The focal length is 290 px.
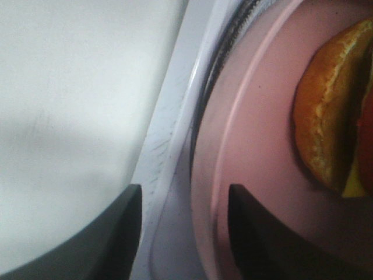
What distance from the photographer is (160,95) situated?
6.39 inches

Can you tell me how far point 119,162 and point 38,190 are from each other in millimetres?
47

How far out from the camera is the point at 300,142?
16.9cm

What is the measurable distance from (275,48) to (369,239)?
16.2cm

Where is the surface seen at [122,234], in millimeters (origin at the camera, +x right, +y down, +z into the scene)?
(-19, 31, 87)

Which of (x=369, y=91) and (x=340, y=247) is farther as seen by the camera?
(x=340, y=247)

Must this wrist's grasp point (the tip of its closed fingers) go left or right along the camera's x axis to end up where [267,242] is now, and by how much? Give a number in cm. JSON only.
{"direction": "right", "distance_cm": 2.2}

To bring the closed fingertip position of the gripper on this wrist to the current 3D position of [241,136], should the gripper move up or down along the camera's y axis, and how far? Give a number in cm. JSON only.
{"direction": "up", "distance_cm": 2.7}

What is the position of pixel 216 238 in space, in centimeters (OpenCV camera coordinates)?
(1.1, 4.2, 11.2)

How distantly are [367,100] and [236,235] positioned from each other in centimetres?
8.8

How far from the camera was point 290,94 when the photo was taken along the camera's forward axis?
0.171 meters

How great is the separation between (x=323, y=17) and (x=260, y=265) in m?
0.140

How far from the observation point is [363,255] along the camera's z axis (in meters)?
0.214

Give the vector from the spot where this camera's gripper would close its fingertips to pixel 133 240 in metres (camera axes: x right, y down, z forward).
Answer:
(-0.019, 0.008, -0.017)

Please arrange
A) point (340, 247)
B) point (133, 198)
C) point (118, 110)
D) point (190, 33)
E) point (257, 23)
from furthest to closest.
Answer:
point (340, 247)
point (118, 110)
point (190, 33)
point (257, 23)
point (133, 198)

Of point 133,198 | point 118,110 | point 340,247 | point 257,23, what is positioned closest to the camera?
point 133,198

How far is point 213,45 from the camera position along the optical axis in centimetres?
14.3

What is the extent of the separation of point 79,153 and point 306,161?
13.3 centimetres

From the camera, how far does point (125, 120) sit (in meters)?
0.180

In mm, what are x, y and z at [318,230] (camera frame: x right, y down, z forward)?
(94, 73, 210)

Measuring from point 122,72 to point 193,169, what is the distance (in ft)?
0.264

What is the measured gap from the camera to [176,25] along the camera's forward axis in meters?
0.186

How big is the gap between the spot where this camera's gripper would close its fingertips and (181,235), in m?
0.047

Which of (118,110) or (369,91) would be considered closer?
(369,91)

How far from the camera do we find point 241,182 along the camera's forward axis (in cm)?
16.4

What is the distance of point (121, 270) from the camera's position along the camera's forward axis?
8.7 cm

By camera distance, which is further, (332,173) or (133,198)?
(332,173)
